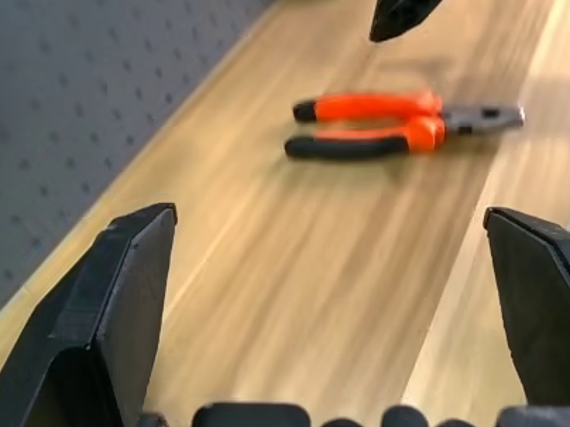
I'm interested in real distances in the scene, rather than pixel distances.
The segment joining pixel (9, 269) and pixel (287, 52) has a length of 0.269m.
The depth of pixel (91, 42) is 0.340m.
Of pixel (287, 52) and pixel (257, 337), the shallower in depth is pixel (257, 337).
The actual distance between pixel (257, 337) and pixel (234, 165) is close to 0.133m.
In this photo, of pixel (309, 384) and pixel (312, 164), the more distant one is pixel (312, 164).
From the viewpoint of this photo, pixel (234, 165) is 0.387m away.
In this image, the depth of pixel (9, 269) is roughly 0.336m.
